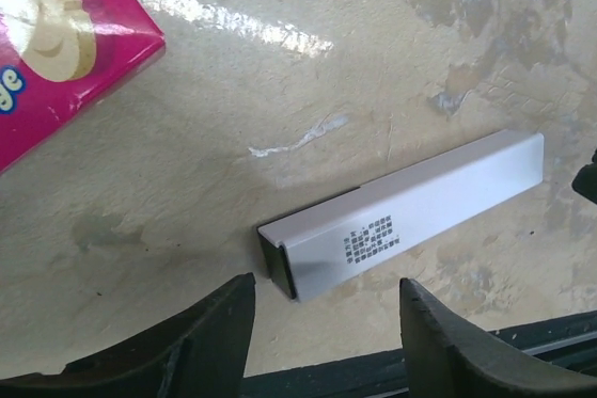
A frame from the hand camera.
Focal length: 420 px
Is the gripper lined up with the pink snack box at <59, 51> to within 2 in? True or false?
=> false
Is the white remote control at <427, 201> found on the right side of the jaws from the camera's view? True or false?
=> true
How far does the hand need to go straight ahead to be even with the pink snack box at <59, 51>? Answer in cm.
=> approx. 0.5 cm
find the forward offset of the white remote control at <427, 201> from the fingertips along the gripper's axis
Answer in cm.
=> approx. 4.7 cm
